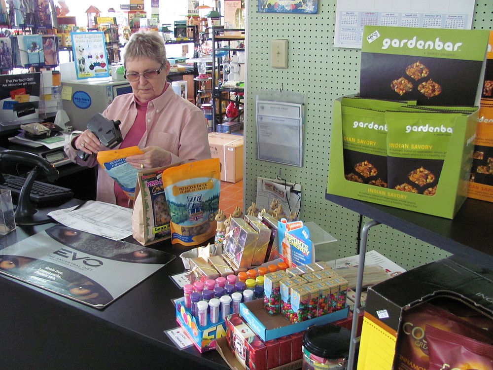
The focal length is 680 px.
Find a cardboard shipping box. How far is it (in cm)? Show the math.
Position in the image: (228, 155)
Edge pixels: (221, 133), (236, 182)
Size in pixels = √((236 − 221)² + (182 − 133)²) = 51 px
Actual size ≈ 31.5 cm
Depth = focal length × actual size / size in pixels = 680 × 31.5 / 51 = 420.0 cm
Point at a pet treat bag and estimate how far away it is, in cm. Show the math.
Position in the image: (193, 200)
Edge pixels: (189, 244), (196, 161)
Size in pixels = √((196 − 189)² + (244 − 161)²) = 83 px
Actual size ≈ 23.8 cm
Depth = focal length × actual size / size in pixels = 680 × 23.8 / 83 = 195.0 cm
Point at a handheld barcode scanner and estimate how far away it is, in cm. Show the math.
Position in the image: (103, 132)
Edge pixels: (78, 157), (119, 121)
Size in pixels = √((119 − 78)² + (157 − 121)²) = 55 px
Actual size ≈ 17.6 cm
Depth = focal length × actual size / size in pixels = 680 × 17.6 / 55 = 217.6 cm
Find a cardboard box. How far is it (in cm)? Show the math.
Position in the image: (405, 198)
Edge pixels: (328, 176), (469, 173)
Size in pixels = √((469 − 328)² + (176 − 173)²) = 141 px
Actual size ≈ 28.3 cm
Depth = focal length × actual size / size in pixels = 680 × 28.3 / 141 = 136.5 cm
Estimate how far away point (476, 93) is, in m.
1.37
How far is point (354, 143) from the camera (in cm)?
140.0
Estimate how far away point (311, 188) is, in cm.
237.0
